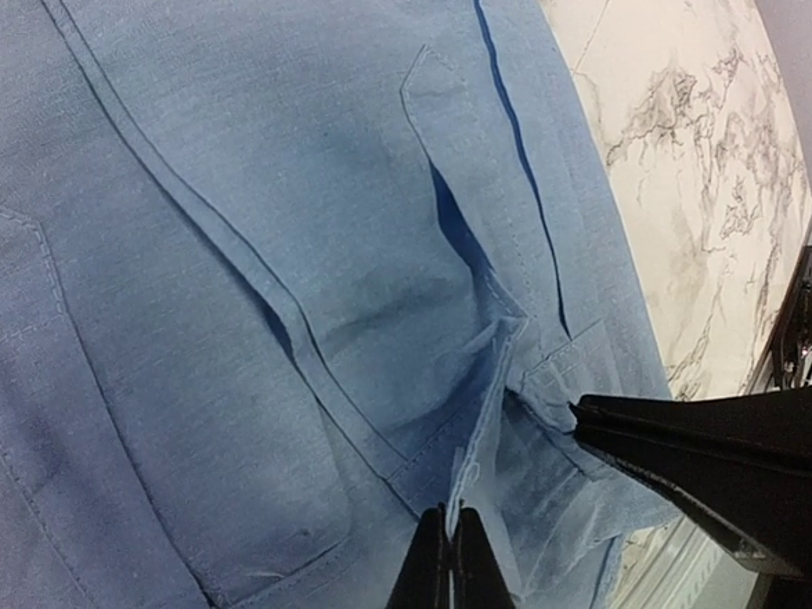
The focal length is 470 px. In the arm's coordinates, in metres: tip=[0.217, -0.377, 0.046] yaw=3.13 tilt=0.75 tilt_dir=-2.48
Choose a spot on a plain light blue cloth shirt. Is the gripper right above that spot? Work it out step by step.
Plain light blue cloth shirt: at (317, 280)
Spot straight below the gripper: (387, 486)
Error right in the image ≈ -0.018 m
Error up in the image ≈ 0.055 m
Image right, in the arm's axes = (cos(yaw), sin(yaw)) = (cos(3.13), sin(3.13)) = (-1.000, 0.012)
Image up, in the arm's axes = (-sin(yaw), cos(yaw)) = (-0.012, -1.000)
Move = error right · image right + error up · image up = -0.018 · (-1.000, 0.012) + 0.055 · (-0.012, -1.000) = (0.017, -0.055) m
New position = tip + move = (0.217, -0.377) + (0.017, -0.055) = (0.234, -0.432) m
Length of the move = √(0.017² + (-0.055)²) = 0.058 m
Lined up (within 0.02 m)? 0.058 ≥ 0.02, so no
